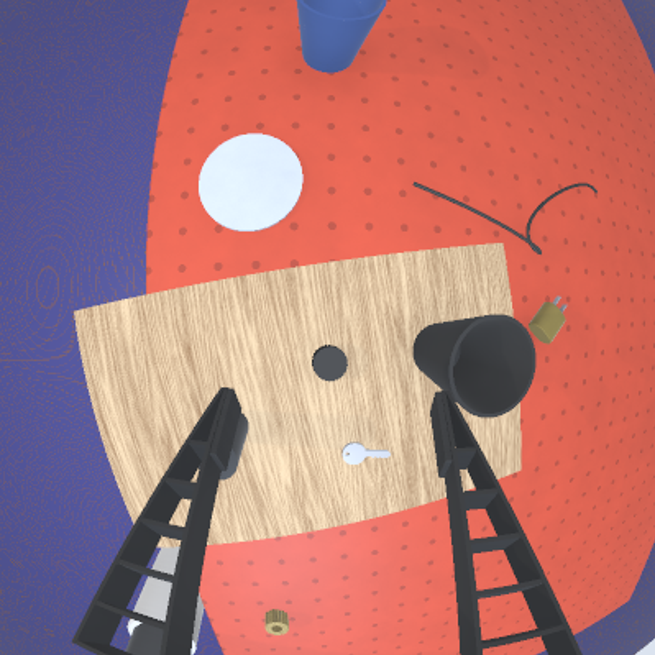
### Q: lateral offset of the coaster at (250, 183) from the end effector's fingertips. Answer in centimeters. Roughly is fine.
left: 9cm

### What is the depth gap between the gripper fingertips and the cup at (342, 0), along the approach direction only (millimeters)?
299mm

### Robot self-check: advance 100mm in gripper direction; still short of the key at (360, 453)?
nope

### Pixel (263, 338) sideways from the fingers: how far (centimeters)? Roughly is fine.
left: 7cm

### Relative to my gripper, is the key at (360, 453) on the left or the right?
right

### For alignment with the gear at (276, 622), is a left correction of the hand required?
yep

